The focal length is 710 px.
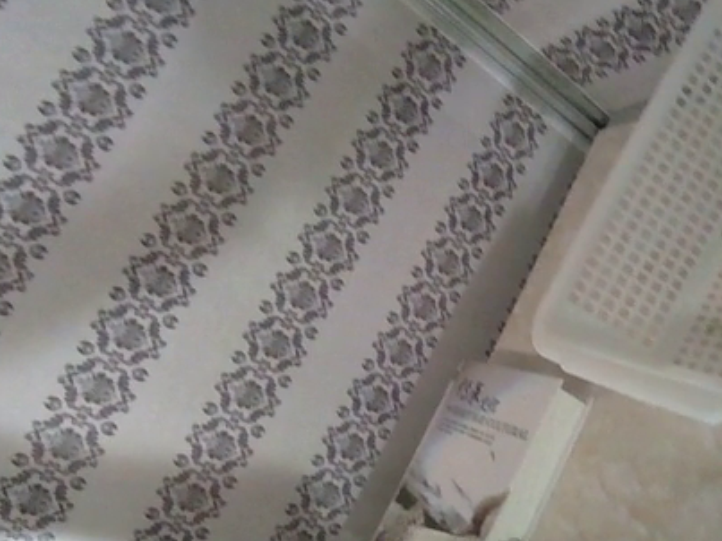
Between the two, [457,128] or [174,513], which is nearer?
[174,513]

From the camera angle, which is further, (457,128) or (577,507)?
(457,128)

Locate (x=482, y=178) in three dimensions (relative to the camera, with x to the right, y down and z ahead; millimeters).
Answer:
(145, -109, 842)

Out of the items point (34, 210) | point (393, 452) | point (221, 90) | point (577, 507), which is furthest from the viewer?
point (393, 452)

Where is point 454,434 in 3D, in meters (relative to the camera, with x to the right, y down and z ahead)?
(0.090, 0.158, 0.666)

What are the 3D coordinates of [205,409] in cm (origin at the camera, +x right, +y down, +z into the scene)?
(-15.9, 14.3, 72.2)

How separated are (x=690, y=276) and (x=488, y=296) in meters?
0.315

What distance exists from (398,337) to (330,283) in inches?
4.01

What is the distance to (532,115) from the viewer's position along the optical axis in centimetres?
86.7

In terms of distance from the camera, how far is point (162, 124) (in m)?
0.711

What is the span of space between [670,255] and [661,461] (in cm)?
16.2

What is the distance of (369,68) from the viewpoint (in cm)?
79.0

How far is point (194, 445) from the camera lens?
2.356ft

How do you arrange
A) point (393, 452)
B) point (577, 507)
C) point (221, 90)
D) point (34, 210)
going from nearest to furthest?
point (577, 507)
point (34, 210)
point (221, 90)
point (393, 452)

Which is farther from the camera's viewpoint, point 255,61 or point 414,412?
point 414,412

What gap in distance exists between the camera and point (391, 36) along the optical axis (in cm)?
79.8

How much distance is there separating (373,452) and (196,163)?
365 millimetres

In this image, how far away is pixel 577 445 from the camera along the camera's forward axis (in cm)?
57.4

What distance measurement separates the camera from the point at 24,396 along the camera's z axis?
2.176 feet

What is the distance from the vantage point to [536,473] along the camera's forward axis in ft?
1.845

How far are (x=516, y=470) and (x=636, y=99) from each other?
1.562 feet

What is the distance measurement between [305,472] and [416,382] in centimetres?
16.2

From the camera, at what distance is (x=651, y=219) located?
1.780 feet
